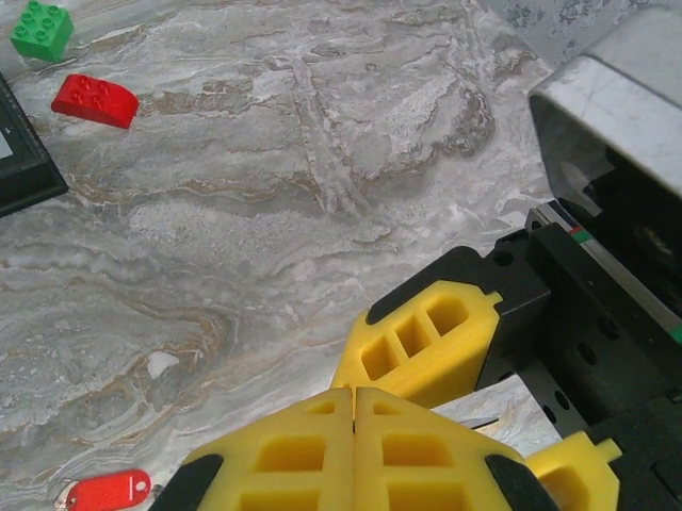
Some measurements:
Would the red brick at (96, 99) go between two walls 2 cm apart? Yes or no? no
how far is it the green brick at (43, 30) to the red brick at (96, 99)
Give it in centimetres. 8 cm
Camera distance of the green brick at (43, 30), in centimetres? 37 cm
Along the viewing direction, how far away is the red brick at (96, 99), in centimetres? 36 cm
